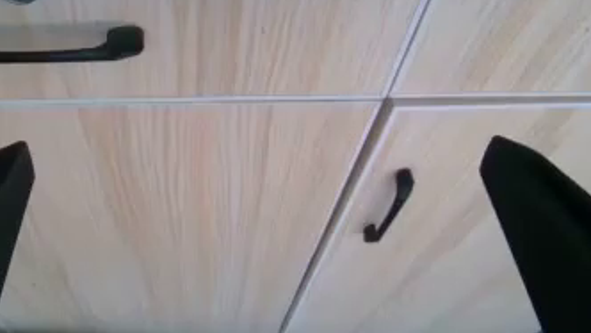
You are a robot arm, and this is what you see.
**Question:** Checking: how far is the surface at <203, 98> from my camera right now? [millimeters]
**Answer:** Approximately 387 millimeters

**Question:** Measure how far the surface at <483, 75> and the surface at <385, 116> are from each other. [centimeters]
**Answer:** Approximately 7.1 centimeters

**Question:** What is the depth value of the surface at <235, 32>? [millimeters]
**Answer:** Approximately 336 millimeters

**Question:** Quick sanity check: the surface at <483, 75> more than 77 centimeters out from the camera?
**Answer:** No

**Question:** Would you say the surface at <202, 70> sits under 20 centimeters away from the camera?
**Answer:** No

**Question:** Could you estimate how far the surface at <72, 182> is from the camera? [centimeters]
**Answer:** Approximately 46.3 centimeters

